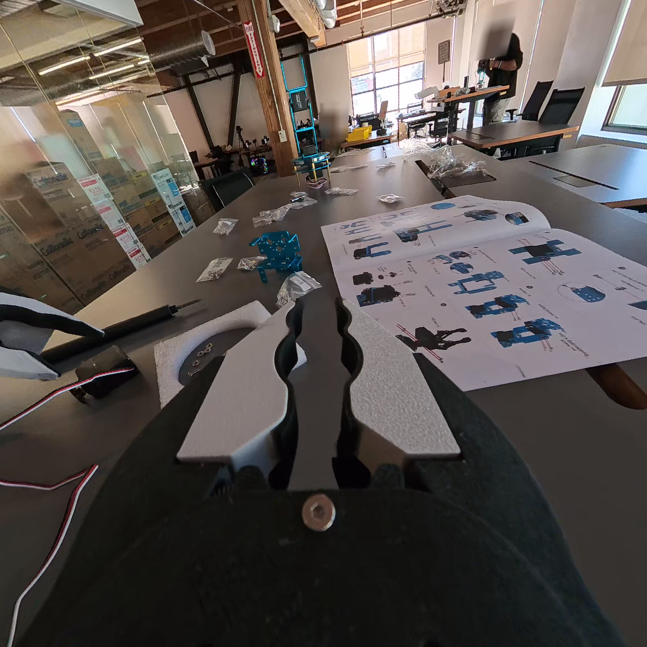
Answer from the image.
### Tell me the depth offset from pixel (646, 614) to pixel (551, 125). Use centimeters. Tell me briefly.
Estimated 246.1 cm.

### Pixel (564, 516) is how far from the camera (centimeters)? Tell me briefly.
12.8 cm.

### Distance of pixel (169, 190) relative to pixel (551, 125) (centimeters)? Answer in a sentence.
It comes to 426.4 cm.

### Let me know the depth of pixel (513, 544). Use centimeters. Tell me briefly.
Looks like 4.9 cm.

